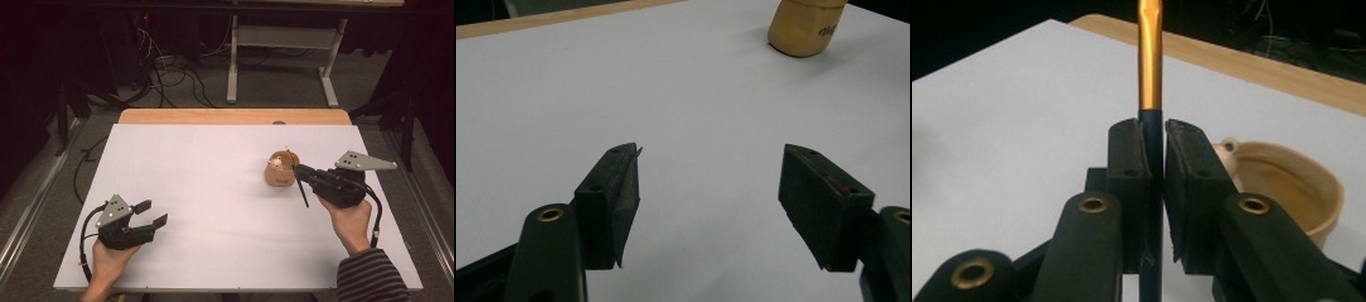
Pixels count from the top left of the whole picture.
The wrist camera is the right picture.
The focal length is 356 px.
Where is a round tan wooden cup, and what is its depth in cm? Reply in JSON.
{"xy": [1300, 186], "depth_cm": 22.9}
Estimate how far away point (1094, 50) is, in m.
0.547
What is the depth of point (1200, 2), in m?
1.537
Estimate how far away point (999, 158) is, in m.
0.371
